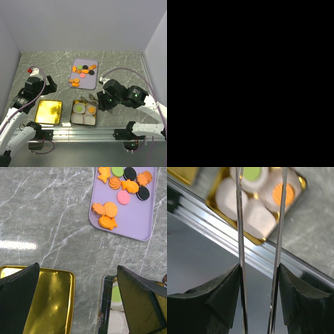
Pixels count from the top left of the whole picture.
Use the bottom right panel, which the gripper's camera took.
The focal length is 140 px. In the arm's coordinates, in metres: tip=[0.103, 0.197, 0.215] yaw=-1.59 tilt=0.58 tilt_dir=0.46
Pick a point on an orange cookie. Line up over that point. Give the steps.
Orange cookie: pixel (289, 199)
Going straight down, the gripper lands at: (287, 227)
Error right in the picture ≈ 0.003 m
Error up in the picture ≈ 0.067 m
Picture right, in the arm's axes = (cos(yaw), sin(yaw)) = (cos(-1.59), sin(-1.59)) = (-0.019, -1.000)
Picture up, in the arm's axes = (-sin(yaw), cos(yaw)) = (1.000, -0.019)
Move = error right × picture right + error up × picture up = 0.003 × (-0.019, -1.000) + 0.067 × (1.000, -0.019) = (0.067, -0.004) m
New position = tip + move = (0.103, 0.197) + (0.067, -0.004) = (0.170, 0.193) m
Distance to move = √(0.067² + (-0.004)²) = 0.067 m
Already lined up (within 0.02 m)? 0.067 ≥ 0.02, so no
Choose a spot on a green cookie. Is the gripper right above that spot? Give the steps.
Green cookie: pixel (252, 173)
Going straight down, the gripper lands at: (287, 227)
Error right in the picture ≈ -0.085 m
Error up in the picture ≈ 0.122 m
Picture right, in the arm's axes = (cos(yaw), sin(yaw)) = (cos(-1.59), sin(-1.59)) = (-0.019, -1.000)
Picture up, in the arm's axes = (-sin(yaw), cos(yaw)) = (1.000, -0.019)
Move = error right × picture right + error up × picture up = -0.085 × (-0.019, -1.000) + 0.122 × (1.000, -0.019) = (0.124, 0.083) m
New position = tip + move = (0.103, 0.197) + (0.124, 0.083) = (0.227, 0.280) m
Distance to move = √(0.124² + 0.083²) = 0.149 m
Lined up (within 0.02 m)? 0.149 ≥ 0.02, so no
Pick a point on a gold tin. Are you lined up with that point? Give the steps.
Gold tin: pixel (254, 239)
Going straight down, the gripper lands at: (287, 227)
Error right in the picture ≈ -0.076 m
Error up in the picture ≈ -0.026 m
Picture right, in the arm's axes = (cos(yaw), sin(yaw)) = (cos(-1.59), sin(-1.59)) = (-0.019, -1.000)
Picture up, in the arm's axes = (-sin(yaw), cos(yaw)) = (1.000, -0.019)
Move = error right × picture right + error up × picture up = -0.076 × (-0.019, -1.000) + (-0.026) × (1.000, -0.019) = (-0.025, 0.076) m
New position = tip + move = (0.103, 0.197) + (-0.025, 0.076) = (0.078, 0.273) m
Distance to move = √((-0.025)² + 0.076²) = 0.080 m
Lined up (within 0.02 m)? 0.080 ≥ 0.02, so no
